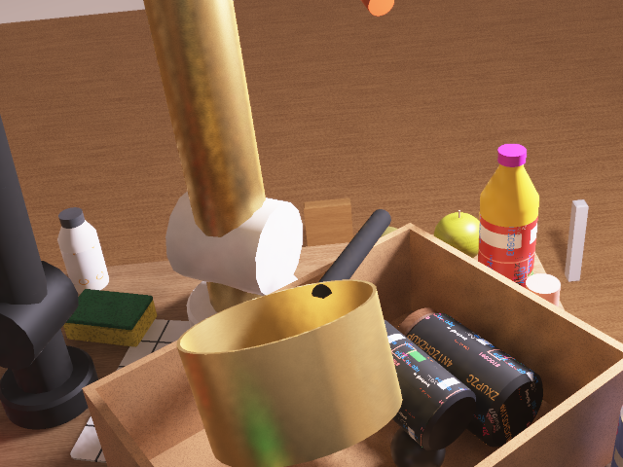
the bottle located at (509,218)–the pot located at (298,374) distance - 39.7 centimeters
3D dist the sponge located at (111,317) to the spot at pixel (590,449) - 54.8 centimeters
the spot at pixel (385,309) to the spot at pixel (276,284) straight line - 13.4 centimeters
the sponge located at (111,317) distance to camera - 95.4 centimeters
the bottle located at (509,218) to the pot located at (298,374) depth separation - 30.3 centimeters
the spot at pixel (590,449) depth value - 72.0 centimeters
